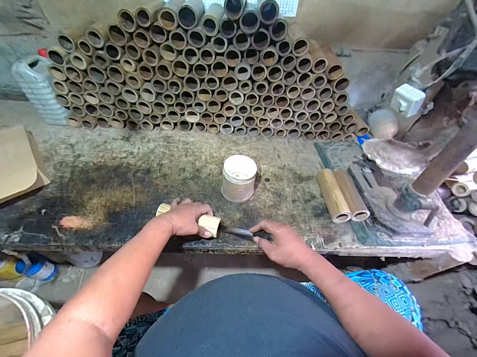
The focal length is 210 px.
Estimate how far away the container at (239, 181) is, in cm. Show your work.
Edges: (239, 154), (239, 202)
Real size ~ 15.1 cm
Apparent size = 202 - 154 = 48 px
Depth = focal length * real size / apparent size = 210 * 15.1 / 48 = 66.1 cm
